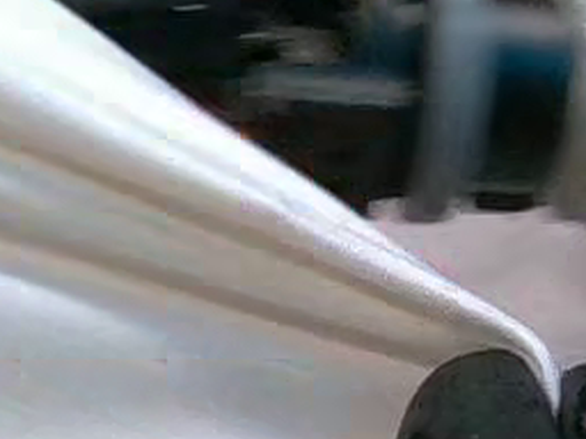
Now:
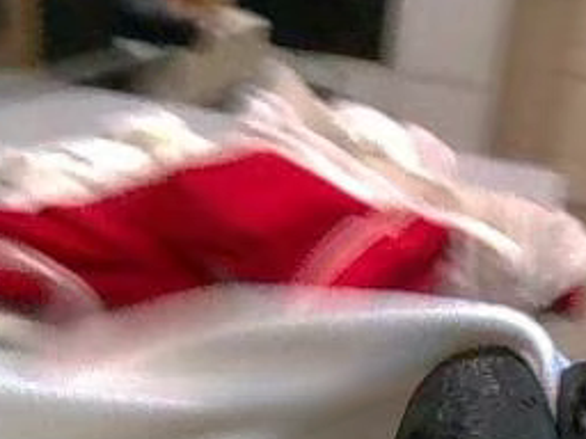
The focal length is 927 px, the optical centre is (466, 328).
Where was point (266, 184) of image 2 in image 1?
out of view
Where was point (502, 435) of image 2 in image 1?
on the gripper
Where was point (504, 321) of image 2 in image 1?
on the gripper
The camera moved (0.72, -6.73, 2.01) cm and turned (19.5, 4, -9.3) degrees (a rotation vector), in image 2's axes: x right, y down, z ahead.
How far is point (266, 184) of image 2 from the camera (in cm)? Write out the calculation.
In image 1: out of view, so can't triangulate
Estimated depth ≈ 57.5 cm
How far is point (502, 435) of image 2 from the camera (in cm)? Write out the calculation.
In image 1: it moves with the camera, so can't triangulate
Estimated depth ≈ 7.5 cm
